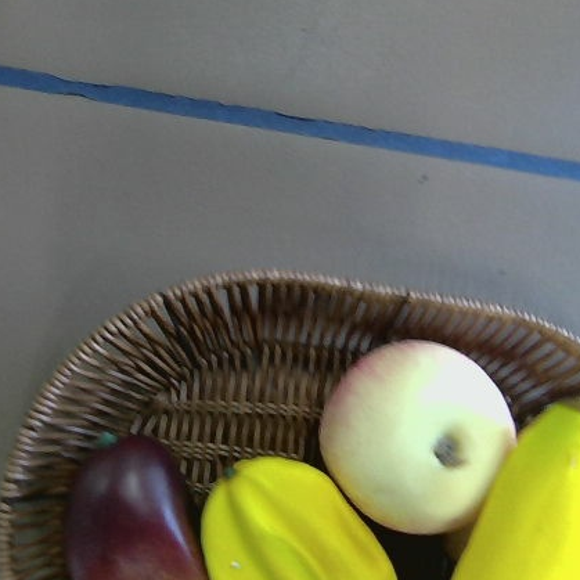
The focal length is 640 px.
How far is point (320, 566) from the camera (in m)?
0.261
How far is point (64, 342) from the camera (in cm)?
32.5
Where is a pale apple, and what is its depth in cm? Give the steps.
Position in the image: (415, 427)
Edges: (369, 515), (459, 352)
Size in the image = sqrt((459 - 369)**2 + (515 - 352)**2) = 186 px
Actual size ~ 7.8 cm
Depth = focal length * actual size / size in the image = 640 * 7.8 / 186 = 26.8 cm
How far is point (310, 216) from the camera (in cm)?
33.2
